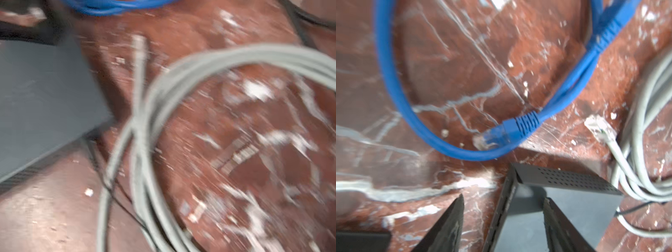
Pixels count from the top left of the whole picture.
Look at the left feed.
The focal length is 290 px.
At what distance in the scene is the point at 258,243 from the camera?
8.59 inches

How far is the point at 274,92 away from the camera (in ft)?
0.781

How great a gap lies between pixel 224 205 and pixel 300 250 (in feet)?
0.201

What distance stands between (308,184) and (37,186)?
0.215m

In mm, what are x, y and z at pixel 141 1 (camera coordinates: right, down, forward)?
(-23, -102, 250)

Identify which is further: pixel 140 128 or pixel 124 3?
pixel 124 3

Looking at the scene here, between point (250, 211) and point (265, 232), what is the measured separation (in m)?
0.017

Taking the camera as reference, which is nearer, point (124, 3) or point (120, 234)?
point (120, 234)

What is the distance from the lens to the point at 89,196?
0.236 m

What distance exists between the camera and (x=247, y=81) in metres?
0.242

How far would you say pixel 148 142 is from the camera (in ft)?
0.733

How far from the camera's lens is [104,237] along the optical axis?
22.8 centimetres

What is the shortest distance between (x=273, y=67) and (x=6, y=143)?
222 mm

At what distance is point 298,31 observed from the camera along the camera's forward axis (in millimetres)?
237

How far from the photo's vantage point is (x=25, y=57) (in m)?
0.238

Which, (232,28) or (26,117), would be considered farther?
(232,28)

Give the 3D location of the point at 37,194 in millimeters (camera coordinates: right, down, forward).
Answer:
(-107, 52, 240)
